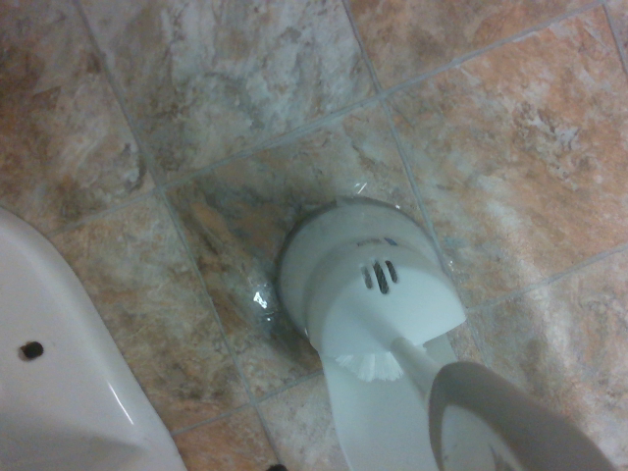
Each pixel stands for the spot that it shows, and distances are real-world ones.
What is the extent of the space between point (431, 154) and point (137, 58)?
7.56 inches

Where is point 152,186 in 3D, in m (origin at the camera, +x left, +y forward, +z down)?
(0.102, 0.375, -0.026)

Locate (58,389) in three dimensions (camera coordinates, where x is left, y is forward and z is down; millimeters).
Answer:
(153, 358, 96)

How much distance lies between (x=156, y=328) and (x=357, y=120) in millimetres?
187

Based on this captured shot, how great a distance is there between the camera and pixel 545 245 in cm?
39.7

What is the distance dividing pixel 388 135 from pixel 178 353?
0.20 meters

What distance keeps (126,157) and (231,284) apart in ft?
0.34

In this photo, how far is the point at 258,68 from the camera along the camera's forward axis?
0.37 m

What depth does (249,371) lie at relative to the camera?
398mm

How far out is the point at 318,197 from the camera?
38.2 centimetres

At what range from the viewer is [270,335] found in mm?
395

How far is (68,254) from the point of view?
37.7 cm

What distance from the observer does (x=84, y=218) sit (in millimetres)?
375

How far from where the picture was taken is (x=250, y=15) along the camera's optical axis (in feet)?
1.20

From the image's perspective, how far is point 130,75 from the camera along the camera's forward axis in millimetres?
366

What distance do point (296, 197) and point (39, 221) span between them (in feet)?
0.53

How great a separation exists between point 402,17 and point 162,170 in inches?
6.98

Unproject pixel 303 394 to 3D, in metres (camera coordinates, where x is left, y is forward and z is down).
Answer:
(0.008, 0.406, 0.114)
